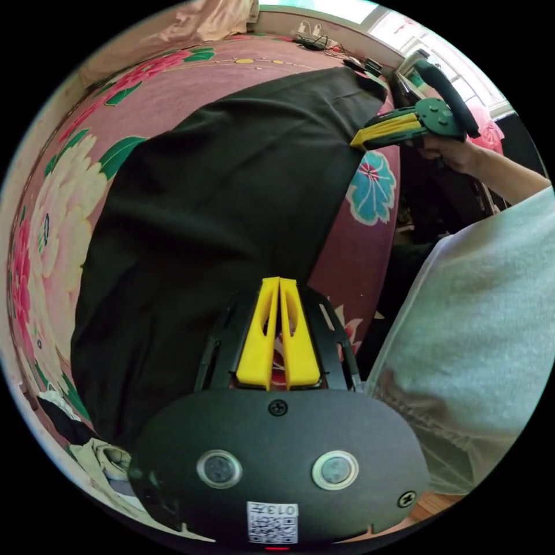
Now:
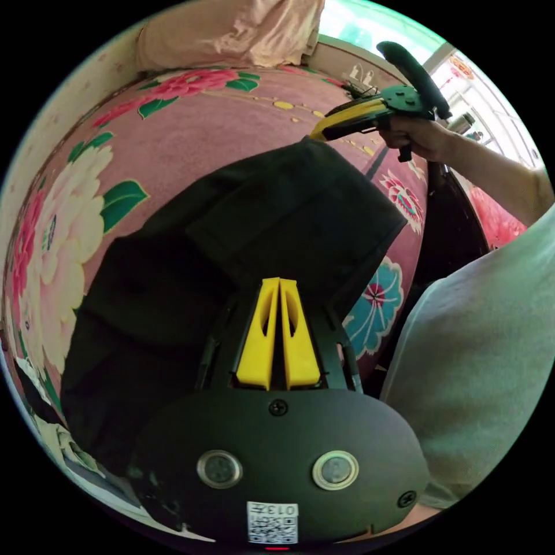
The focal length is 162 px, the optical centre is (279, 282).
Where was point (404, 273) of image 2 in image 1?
[389, 160]
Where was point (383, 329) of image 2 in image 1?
[386, 200]
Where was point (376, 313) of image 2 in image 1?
[375, 185]
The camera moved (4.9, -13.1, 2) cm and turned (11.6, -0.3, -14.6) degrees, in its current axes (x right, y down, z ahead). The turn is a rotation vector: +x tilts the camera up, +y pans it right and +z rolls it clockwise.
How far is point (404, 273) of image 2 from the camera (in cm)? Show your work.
In image 1: (389, 160)
Lens distortion: too large to triangulate
Depth by eye ≈ 27.9 cm
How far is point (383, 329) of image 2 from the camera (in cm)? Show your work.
In image 1: (386, 200)
Lens distortion: too large to triangulate
Depth by eye ≈ 24.9 cm
